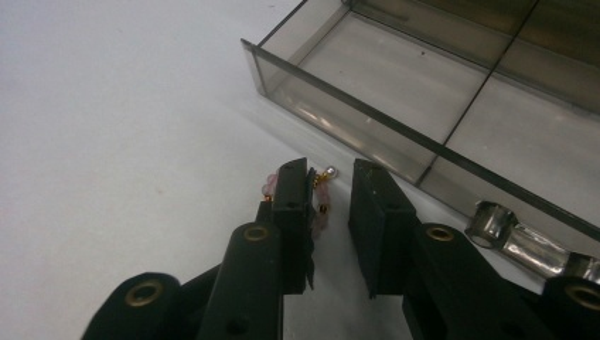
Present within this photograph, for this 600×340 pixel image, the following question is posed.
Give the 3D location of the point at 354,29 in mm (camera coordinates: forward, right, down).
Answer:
(150, 27, -69)

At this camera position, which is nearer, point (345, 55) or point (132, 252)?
point (132, 252)

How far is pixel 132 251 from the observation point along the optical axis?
0.363 feet

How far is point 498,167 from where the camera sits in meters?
0.115

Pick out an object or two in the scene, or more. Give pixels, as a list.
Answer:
- pink bead bracelet (320, 203)

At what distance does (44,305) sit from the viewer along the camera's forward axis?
10.4 cm

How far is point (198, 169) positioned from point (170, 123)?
2.8 cm

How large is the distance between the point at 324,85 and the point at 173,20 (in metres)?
0.114

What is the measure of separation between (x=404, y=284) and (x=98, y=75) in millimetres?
164

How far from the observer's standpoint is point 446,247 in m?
0.062

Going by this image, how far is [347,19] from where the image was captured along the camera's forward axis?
15.3 cm

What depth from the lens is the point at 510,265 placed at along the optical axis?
0.101 metres

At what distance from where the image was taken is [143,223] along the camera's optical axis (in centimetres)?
11.5

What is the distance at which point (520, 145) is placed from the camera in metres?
0.118

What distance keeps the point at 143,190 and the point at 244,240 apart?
7.5cm

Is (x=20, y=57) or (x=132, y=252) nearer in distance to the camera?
(x=132, y=252)

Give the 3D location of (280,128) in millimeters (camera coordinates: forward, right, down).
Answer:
(130, -8, -17)

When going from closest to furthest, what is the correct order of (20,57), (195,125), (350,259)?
(350,259), (195,125), (20,57)
